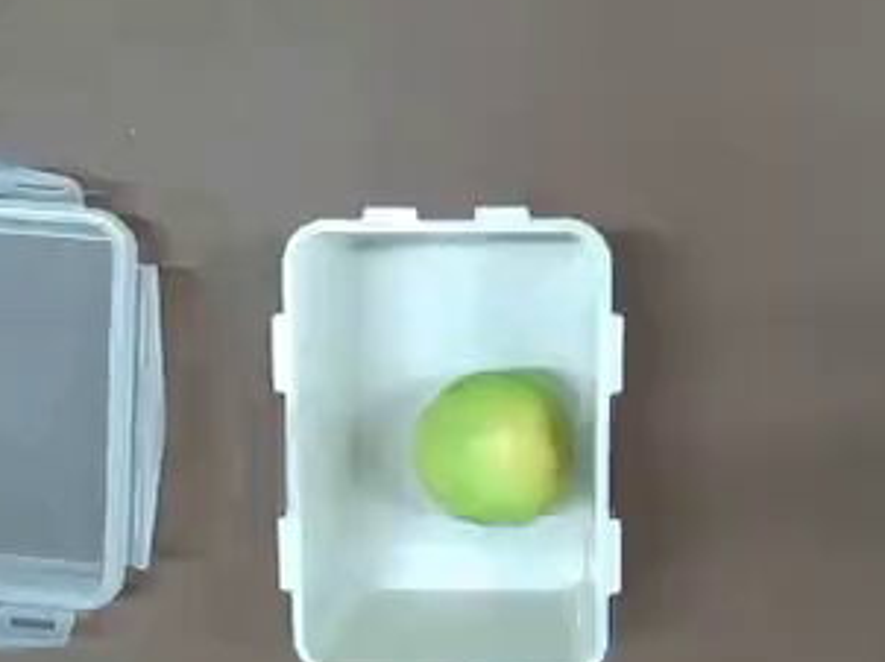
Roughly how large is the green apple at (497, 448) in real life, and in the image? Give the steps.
Actual span ≈ 8.4 cm
Edges: (411, 448), (575, 448)
Span in the image = 575 - 411 = 164 px
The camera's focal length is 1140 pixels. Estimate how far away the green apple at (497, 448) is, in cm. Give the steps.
Depth = focal length * actual span / span in the image = 1140 * 8.4 / 164 = 58.4 cm
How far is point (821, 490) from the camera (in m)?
0.633
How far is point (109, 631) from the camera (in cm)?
65.5
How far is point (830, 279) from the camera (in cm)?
61.9
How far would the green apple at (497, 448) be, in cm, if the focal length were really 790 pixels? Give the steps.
Depth = focal length * actual span / span in the image = 790 * 8.4 / 164 = 40.5 cm
